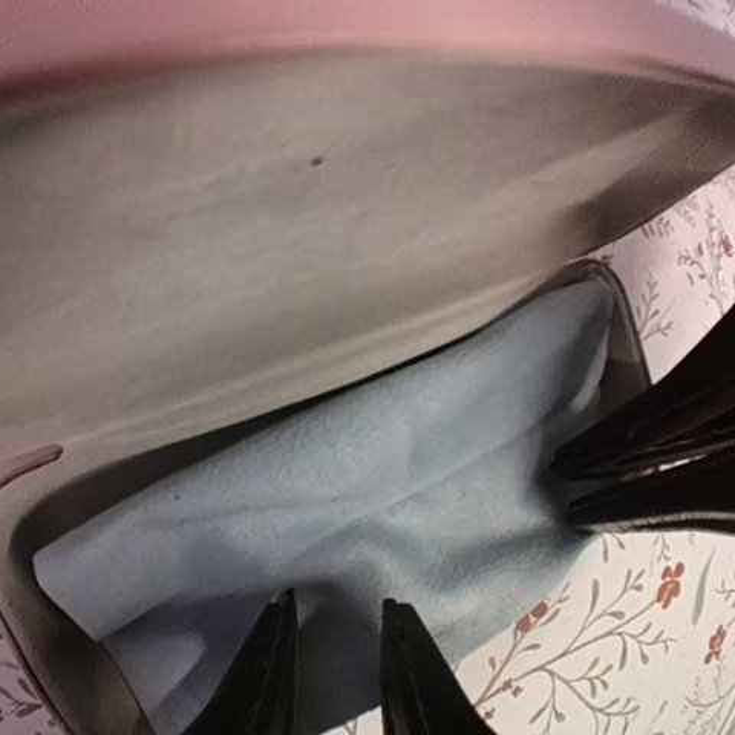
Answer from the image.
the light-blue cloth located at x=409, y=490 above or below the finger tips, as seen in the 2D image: Above.
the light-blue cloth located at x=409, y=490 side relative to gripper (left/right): Right.
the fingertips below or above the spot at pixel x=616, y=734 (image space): Above.
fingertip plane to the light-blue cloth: 24 millimeters.
